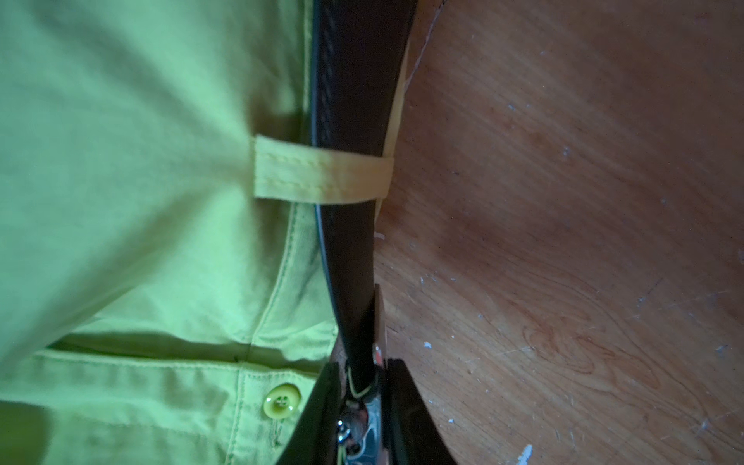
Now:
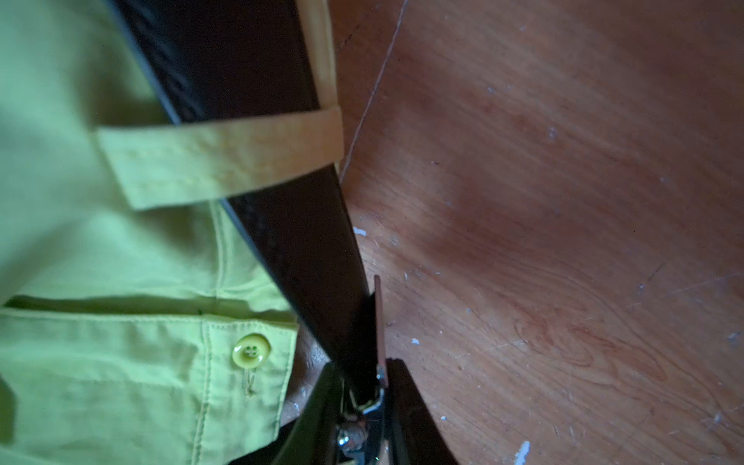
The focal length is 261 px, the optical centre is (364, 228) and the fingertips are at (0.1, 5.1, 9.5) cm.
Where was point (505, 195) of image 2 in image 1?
[520, 207]
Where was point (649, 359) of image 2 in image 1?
[645, 368]
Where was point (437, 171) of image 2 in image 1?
[457, 180]
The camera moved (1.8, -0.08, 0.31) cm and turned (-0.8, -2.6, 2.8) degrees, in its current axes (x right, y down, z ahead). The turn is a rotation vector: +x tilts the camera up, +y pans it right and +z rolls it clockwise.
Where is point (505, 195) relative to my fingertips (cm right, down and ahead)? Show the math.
Match in image 1: (520, 207)
Lens distortion: small
With the camera's turn undone = (520, 207) rotated by (0.8, 2.6, -2.8) degrees = (535, 195)
Shift in x = 535 − 505 = 30 px
Pixels from centre = 535 − 364 = 171 px
Depth = (focal length × move right − pixels from centre × move ahead) / shift = (261 × 1.8 − 171 × 0.31) / 30 = (469.8 − 53.01) / 30 = 416.79 / 30 = 13.9 cm
Right of the camera ≈ 7.5 cm
Down from the camera ≈ -1.6 cm
Offset = (right, down, depth) − fingertips = (7.5, -1.6, 13.9) − (0.1, 5.1, 9.5) = (7.4, -6.7, 4.4) cm
Between the fingers? no
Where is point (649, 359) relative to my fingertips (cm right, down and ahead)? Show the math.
Match in image 1: (645, 368)
Lens distortion: small
With the camera's turn undone = (645, 368) rotated by (0.8, 2.6, -2.8) degrees = (677, 356)
Shift in x = 677 − 649 = 28 px
Pixels from centre = 677 − 364 = 313 px
Depth = (focal length × move right − pixels from centre × move ahead) / shift = (261 × 1.8 − 313 × 0.31) / 28 = (469.8 − 97.03) / 28 = 372.77 / 28 = 13.3 cm
Right of the camera ≈ 14.6 cm
Down from the camera ≈ 6.3 cm
Offset = (right, down, depth) − fingertips = (14.6, 6.3, 13.3) − (0.1, 5.1, 9.5) = (14.5, 1.2, 3.8) cm
Between the fingers? no
